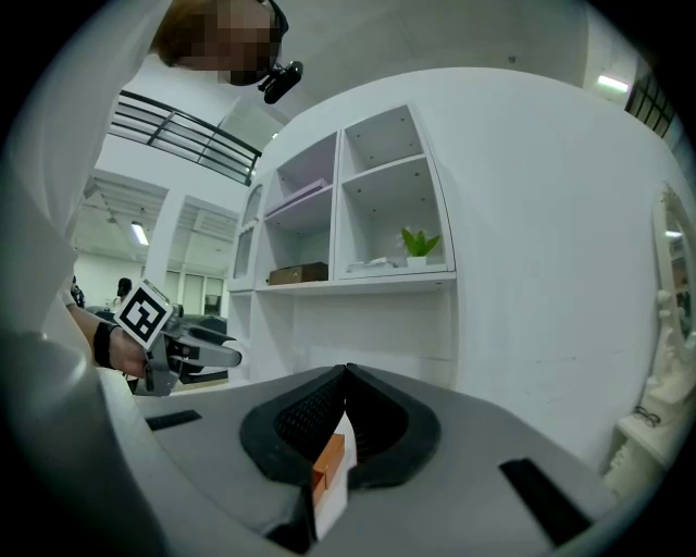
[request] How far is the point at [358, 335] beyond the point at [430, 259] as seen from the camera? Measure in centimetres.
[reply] Roughly 15.3cm
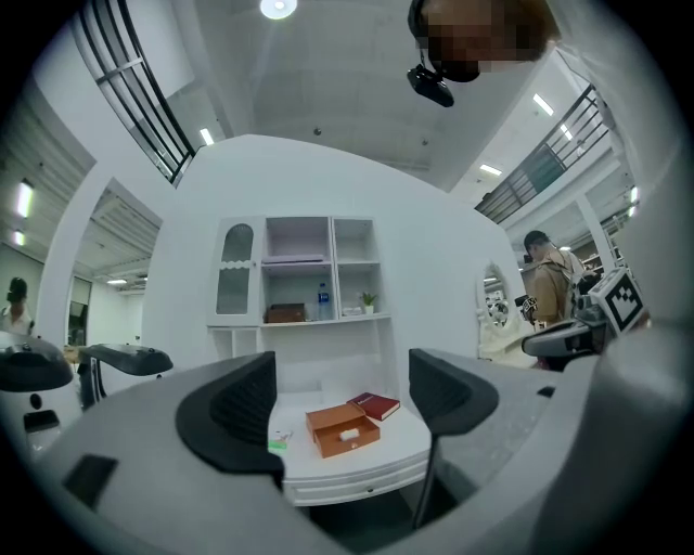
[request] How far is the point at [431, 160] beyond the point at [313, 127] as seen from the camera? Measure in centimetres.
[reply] Roughly 97.2cm
